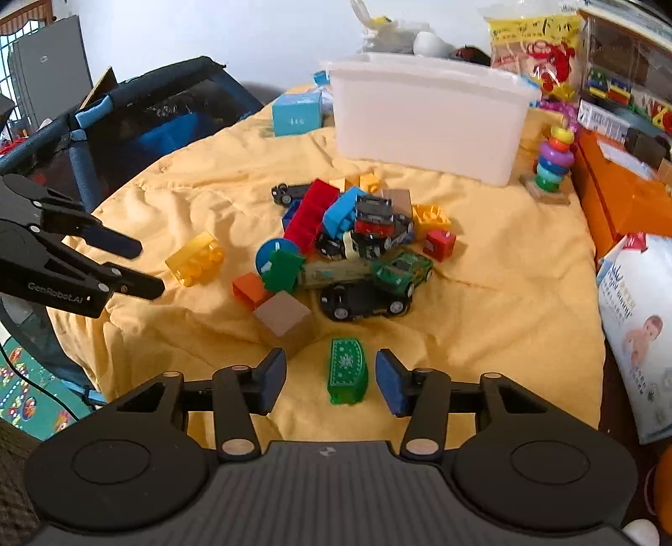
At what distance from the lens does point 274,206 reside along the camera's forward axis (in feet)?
1.035

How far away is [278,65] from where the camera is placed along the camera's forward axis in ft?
2.837

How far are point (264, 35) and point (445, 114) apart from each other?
869mm

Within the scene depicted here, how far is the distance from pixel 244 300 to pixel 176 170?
0.302m

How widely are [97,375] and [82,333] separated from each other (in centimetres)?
5.4

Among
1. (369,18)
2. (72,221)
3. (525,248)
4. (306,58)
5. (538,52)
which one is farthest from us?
(306,58)

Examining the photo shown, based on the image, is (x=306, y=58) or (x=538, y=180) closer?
(x=538, y=180)

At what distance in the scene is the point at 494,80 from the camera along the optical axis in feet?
0.783

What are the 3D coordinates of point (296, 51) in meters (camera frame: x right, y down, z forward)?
(-0.117, -0.742, 0.802)

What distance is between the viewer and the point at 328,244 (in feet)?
0.839

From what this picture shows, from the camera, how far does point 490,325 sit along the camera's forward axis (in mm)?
199

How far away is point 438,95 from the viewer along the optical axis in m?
0.283

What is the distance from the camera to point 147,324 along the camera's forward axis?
0.202 m

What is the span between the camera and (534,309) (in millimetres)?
202

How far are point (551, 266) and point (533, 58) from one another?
486 millimetres

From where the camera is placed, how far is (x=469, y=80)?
0.249m

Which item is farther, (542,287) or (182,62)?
(182,62)

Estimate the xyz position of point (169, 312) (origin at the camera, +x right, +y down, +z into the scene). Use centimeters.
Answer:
(-12.1, 2.2, 20.8)

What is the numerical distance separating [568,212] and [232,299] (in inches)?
14.92

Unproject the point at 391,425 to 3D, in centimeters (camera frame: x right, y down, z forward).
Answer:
(3.2, 7.8, 15.7)

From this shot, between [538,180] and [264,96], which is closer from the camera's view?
[538,180]

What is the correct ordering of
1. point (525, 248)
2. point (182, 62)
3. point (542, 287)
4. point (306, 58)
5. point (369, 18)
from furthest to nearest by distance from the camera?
1. point (306, 58)
2. point (182, 62)
3. point (369, 18)
4. point (525, 248)
5. point (542, 287)

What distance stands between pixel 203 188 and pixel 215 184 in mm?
17
